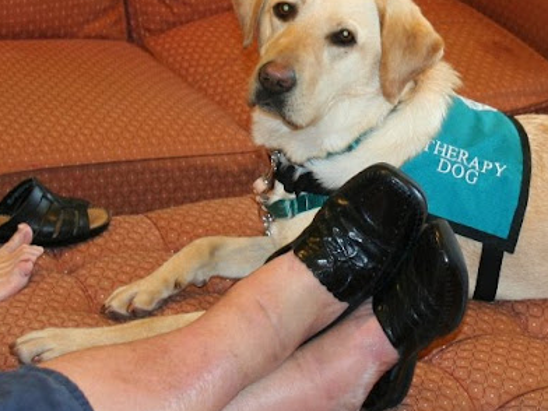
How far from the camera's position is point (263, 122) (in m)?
2.19

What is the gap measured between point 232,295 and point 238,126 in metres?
1.04

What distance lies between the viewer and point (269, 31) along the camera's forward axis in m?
2.18

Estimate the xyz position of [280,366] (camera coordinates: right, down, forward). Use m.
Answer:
(0.01, 0.24, 1.72)

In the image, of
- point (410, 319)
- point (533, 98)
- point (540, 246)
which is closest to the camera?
point (410, 319)

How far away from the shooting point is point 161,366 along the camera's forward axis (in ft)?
5.26

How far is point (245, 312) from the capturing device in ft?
5.53

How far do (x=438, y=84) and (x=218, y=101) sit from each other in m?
0.87

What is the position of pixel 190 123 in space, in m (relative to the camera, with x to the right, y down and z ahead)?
(-0.19, -0.18, 2.65)

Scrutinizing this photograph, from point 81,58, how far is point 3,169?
2.16 feet

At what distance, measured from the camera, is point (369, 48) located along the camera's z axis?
208 centimetres

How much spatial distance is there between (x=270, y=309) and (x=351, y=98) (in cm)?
54

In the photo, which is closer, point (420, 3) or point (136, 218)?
point (136, 218)

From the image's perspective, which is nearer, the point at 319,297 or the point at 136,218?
the point at 319,297

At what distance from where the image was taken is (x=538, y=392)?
1.77 m

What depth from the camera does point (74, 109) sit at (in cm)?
265

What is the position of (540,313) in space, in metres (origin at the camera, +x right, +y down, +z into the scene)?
(0.47, 0.19, 2.03)

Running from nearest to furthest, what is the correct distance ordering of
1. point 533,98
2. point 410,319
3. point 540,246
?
point 410,319 → point 540,246 → point 533,98

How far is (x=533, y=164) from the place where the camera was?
2.06 meters

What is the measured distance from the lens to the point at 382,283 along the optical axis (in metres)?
1.77

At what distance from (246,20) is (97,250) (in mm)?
523

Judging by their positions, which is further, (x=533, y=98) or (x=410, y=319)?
(x=533, y=98)

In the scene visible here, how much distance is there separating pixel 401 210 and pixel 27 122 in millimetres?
1136
